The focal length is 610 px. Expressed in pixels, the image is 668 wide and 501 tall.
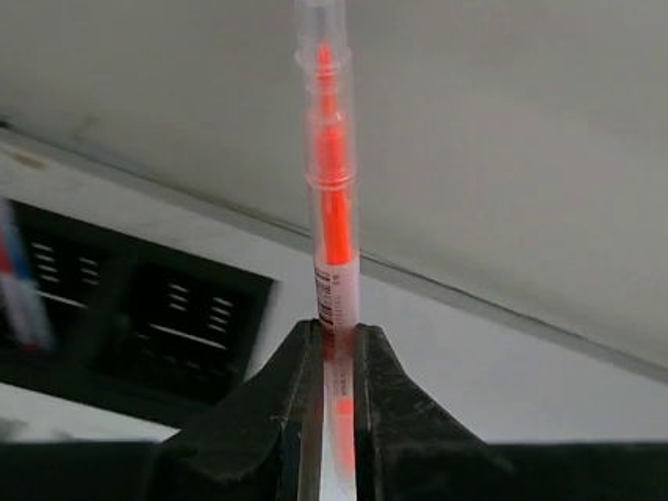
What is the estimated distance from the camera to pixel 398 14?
394 millimetres

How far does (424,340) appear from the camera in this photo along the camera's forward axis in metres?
0.551

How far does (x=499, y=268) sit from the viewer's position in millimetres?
560

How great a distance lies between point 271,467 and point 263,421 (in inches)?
0.87

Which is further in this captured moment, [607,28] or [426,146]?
[426,146]

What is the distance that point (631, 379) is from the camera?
0.586 m

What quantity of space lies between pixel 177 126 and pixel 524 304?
0.362 metres

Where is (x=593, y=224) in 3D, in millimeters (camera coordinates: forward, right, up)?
(486, 211, 21)

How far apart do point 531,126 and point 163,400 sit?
0.303 metres

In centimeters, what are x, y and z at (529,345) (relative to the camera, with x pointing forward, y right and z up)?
(57.8, 18.8, -9.1)

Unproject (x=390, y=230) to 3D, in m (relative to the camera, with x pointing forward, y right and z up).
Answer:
(0.562, 0.052, 0.018)

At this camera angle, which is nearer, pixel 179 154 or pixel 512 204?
pixel 512 204

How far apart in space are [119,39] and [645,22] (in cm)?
36.6

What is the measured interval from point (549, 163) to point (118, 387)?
33.2 cm

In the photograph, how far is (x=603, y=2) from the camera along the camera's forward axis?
0.350 metres

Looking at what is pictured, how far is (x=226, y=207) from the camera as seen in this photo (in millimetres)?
596

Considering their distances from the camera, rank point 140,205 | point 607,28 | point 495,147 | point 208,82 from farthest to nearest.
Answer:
point 140,205 → point 208,82 → point 495,147 → point 607,28

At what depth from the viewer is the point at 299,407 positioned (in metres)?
0.092

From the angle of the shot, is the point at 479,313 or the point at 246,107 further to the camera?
the point at 479,313

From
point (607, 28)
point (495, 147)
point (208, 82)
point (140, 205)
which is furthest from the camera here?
point (140, 205)

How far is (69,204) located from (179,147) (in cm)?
10.4

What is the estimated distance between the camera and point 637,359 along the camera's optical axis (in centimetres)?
60.6

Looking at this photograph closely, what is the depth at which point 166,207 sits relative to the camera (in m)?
0.560
